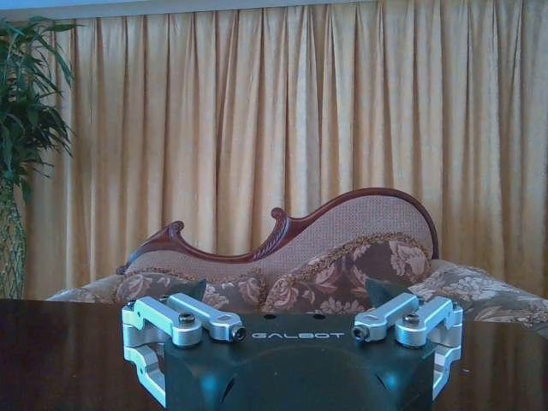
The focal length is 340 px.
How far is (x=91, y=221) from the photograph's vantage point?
2.418m

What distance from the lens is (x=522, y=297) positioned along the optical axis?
3.162 feet

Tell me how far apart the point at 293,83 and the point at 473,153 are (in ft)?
4.219

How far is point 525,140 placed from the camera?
2166mm

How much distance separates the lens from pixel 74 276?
8.017 feet

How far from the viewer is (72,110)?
245.4 centimetres

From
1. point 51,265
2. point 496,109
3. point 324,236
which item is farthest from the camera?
point 51,265

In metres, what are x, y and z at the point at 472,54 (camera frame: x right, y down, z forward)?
(1.329, -1.012, 2.186)

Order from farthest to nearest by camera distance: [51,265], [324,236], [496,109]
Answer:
[51,265] → [496,109] → [324,236]

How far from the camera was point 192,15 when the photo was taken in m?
2.358

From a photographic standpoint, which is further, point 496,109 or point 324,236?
point 496,109

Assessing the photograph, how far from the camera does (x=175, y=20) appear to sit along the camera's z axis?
7.782ft

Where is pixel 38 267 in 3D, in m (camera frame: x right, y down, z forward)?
(-1.753, 0.452, 2.506)

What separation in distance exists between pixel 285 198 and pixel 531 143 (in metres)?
1.632

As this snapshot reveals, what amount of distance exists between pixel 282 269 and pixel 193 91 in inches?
57.63

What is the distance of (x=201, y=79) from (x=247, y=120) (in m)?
0.448

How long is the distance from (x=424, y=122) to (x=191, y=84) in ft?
5.319

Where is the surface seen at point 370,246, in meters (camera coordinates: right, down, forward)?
(0.438, 0.168, 1.468)

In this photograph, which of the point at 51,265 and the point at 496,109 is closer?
the point at 496,109

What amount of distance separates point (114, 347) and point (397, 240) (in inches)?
50.03

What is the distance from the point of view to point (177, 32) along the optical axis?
7.790 feet

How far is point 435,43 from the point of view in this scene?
2.199 meters
